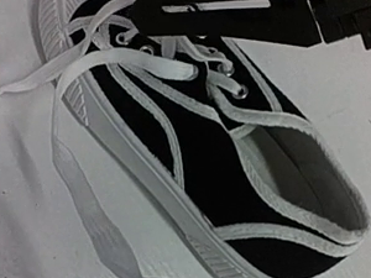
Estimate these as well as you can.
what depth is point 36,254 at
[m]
Approx. 0.213 m.

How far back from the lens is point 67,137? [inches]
Approx. 9.3 in.

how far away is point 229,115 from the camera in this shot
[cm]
Approx. 19.9 cm.

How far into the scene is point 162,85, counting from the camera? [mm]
Approx. 204 mm.

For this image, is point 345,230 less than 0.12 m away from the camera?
No.

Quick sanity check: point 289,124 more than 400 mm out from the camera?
No.

